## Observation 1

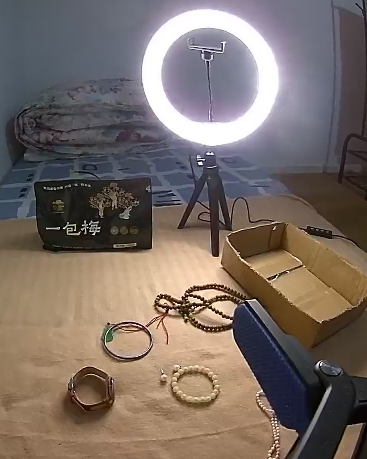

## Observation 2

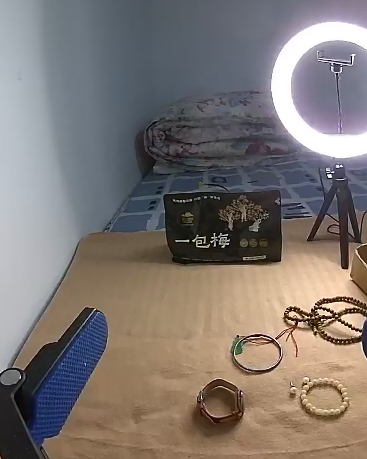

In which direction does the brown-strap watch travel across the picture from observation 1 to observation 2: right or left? Right
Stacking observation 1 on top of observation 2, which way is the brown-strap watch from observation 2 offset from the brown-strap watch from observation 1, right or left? Right
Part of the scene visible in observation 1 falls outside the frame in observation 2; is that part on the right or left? Right
